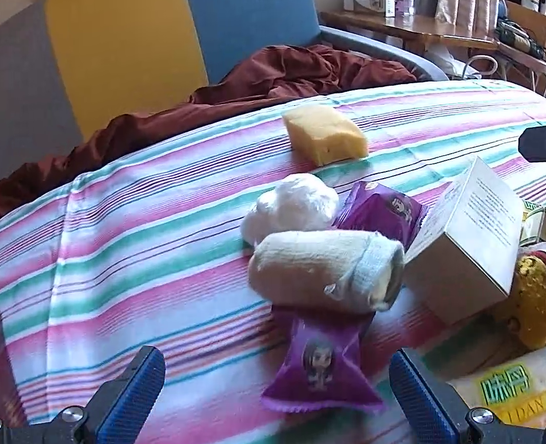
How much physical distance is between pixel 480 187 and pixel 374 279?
0.103m

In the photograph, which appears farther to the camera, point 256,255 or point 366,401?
point 256,255

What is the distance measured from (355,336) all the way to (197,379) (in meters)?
0.088

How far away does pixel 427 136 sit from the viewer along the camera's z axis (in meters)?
0.320

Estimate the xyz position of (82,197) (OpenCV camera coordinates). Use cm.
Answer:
(-20.9, -3.3, 30.1)

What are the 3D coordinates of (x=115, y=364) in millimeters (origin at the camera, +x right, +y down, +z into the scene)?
(-99, 85, 162)

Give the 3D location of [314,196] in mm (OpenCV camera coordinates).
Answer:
(26, -16, 197)

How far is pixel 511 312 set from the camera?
0.433ft

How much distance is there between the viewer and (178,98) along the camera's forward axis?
784mm

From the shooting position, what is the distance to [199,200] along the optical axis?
26.3cm

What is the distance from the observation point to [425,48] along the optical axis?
0.744 m

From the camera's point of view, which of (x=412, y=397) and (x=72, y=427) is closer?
(x=72, y=427)

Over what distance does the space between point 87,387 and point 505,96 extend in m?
0.712

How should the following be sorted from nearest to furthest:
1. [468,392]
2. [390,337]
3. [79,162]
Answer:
[468,392], [390,337], [79,162]

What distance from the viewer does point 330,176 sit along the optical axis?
0.272 meters

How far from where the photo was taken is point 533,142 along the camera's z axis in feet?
0.384

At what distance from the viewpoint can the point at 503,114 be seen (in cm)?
37.5

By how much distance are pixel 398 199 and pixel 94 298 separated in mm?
230

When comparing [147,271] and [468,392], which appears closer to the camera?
[468,392]

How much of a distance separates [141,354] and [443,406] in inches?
3.96

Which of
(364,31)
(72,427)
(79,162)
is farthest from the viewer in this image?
(364,31)

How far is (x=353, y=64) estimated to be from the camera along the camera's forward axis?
1.941ft

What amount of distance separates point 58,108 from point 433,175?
0.862 m
